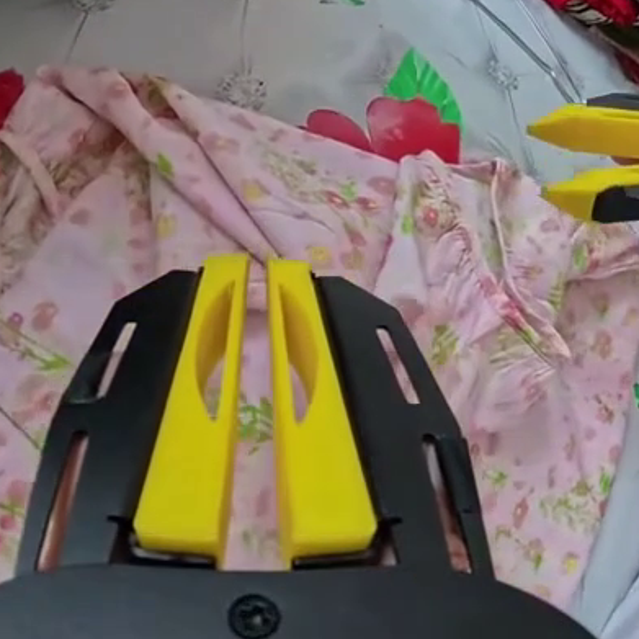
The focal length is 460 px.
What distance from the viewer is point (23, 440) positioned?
0.183 m

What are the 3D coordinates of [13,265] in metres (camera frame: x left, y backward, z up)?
(0.161, -0.208, 0.025)

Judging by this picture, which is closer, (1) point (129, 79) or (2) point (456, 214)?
(1) point (129, 79)

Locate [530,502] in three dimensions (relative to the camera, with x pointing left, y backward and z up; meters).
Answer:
(-0.142, -0.283, -0.124)

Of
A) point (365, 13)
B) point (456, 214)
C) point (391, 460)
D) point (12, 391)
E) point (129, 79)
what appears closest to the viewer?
point (391, 460)

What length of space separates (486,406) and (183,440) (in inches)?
9.37

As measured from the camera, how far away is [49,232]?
0.210 metres

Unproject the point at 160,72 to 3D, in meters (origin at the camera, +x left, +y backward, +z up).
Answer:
(0.104, -0.265, 0.163)

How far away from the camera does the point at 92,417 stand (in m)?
0.075

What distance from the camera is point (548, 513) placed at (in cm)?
28.6

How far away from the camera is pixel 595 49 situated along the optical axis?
47.6cm

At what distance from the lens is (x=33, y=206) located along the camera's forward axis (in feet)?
0.696

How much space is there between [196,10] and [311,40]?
9.1 cm

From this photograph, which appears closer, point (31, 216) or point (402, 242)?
point (31, 216)

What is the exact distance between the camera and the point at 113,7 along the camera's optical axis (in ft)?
0.861

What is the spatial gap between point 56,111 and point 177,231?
0.101 meters

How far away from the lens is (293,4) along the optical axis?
0.316 m

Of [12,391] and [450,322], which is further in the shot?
[450,322]

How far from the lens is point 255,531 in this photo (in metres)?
0.211

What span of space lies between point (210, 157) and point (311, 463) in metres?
0.204

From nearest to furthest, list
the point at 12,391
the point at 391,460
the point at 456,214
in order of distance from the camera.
the point at 391,460
the point at 12,391
the point at 456,214

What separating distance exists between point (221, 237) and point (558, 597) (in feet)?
1.092

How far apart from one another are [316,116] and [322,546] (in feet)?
0.950
